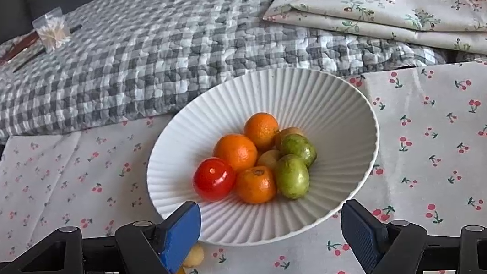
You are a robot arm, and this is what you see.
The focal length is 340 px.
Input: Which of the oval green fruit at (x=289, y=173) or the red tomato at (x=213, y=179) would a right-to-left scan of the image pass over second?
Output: the red tomato
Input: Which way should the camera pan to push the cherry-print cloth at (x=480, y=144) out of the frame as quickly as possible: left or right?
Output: left
